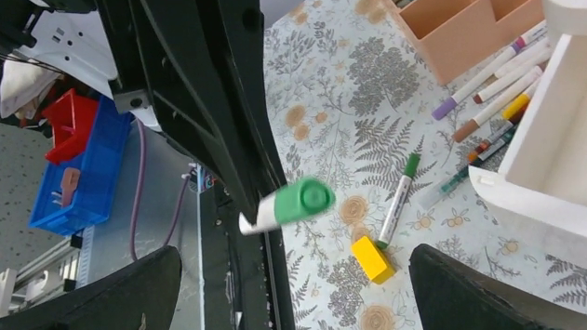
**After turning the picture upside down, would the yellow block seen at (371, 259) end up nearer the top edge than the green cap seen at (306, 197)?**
Yes.

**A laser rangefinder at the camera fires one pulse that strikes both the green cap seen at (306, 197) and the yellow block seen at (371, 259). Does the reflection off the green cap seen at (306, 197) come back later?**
No.

